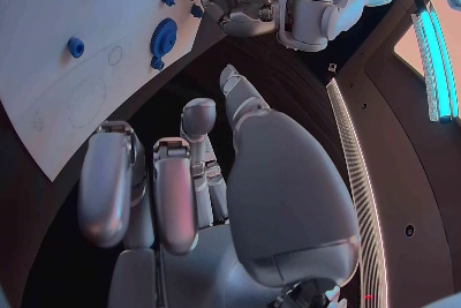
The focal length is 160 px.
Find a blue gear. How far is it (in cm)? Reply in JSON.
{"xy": [163, 39], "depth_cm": 22.7}
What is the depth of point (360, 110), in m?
1.677
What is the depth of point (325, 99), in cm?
219.6
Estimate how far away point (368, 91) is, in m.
1.641
